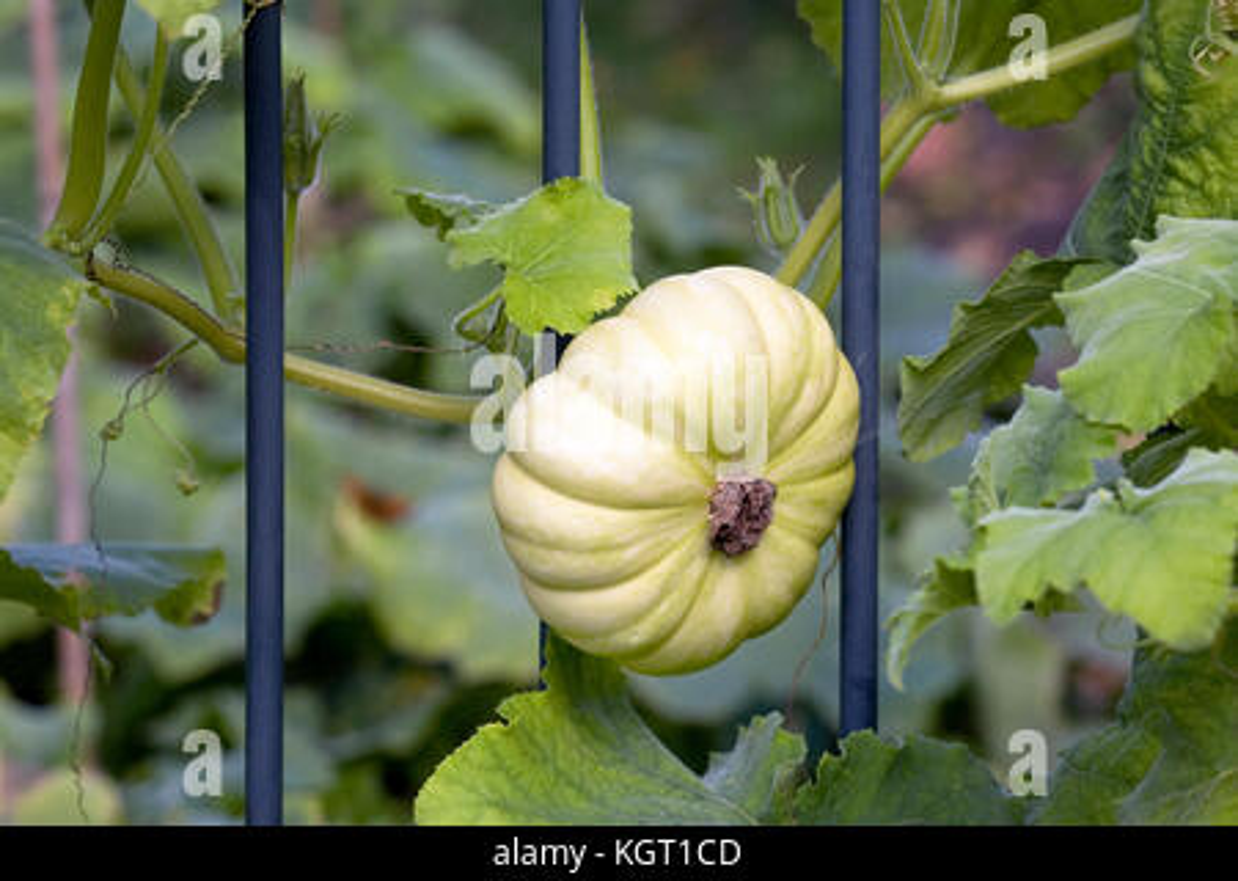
1. Now find how far the ribbed pumpkin @ (x=680, y=472) is from the spot at (x=482, y=328). I need it in millimeters. Digits only.
132
2. Now find how far the spot at (x=730, y=408) is from the spot at (x=862, y=320). I need it in millimeters. Digits only.
84
3. How far is the spot at (x=730, y=408) from where the picture was taken, in millimeters? Digits only.
1016
4. please estimate depth for the ribbed pumpkin
I need it in millimeters. Digits only.
1016
5. Say the depth of the spot at (x=854, y=362). I need it in millimeters. Digits only.
1070
6. What distance separates the spot at (x=862, y=320) from the camera, in millimeters? Digits only.
1068
7. Camera-to-spot at (x=482, y=328) range, in millimeters? Digits only.
1102
